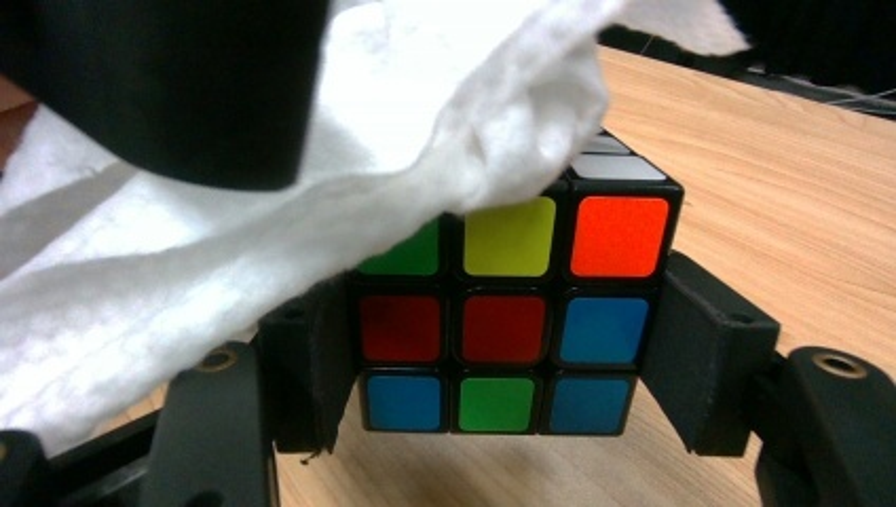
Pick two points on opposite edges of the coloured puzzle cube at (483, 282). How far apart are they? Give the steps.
Real span ≈ 5.7 cm
Edges: (352, 280), (658, 285)
Span in the image = √((658 - 352)² + (285 - 280)²) = 306 px
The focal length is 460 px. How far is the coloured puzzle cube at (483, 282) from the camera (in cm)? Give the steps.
Distance = focal length · real span / span in the image = 460 · 5.7 / 306 = 8.6 cm
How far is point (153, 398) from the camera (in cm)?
17.8
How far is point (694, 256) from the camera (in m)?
0.23
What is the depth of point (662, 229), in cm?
8.1
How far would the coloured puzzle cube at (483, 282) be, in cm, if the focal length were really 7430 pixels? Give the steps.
Distance = focal length · real span / span in the image = 7430 · 5.7 / 306 = 138.4 cm
